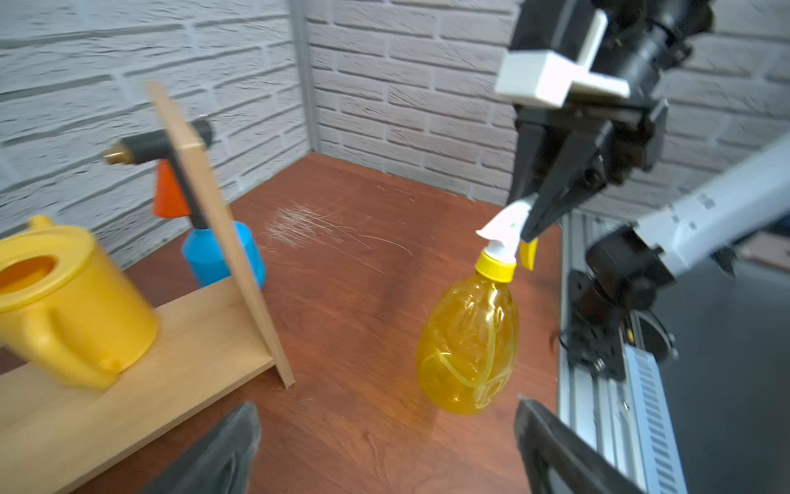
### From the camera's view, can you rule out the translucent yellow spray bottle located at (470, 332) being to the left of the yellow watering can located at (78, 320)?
yes

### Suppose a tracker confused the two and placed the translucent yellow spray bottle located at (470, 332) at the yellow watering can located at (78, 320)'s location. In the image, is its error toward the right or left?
left

